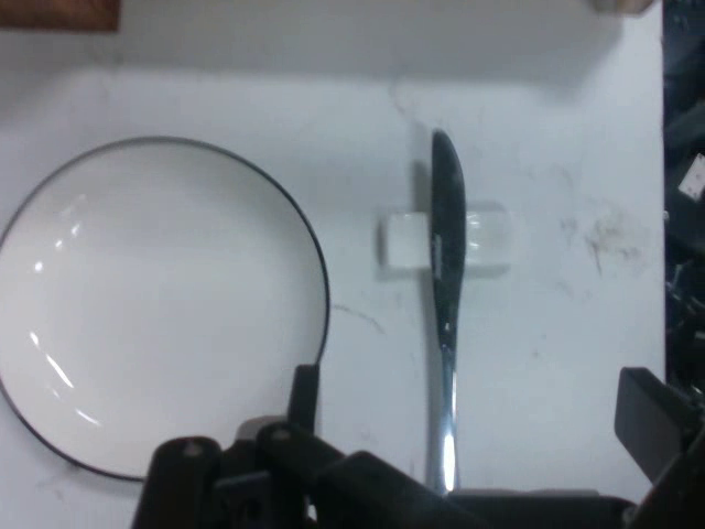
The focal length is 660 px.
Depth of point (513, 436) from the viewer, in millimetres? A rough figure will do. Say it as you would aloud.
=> Three hundred sixty-three millimetres
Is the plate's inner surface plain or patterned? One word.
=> Plain
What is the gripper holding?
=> The gripper doesn't appear to be holding anything.
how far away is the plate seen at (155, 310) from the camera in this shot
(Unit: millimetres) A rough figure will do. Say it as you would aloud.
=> Three hundred sixty-eight millimetres
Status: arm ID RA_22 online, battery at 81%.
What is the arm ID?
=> The arm ID is RA_22.
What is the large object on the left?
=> It is a round white plate with a dark rim.
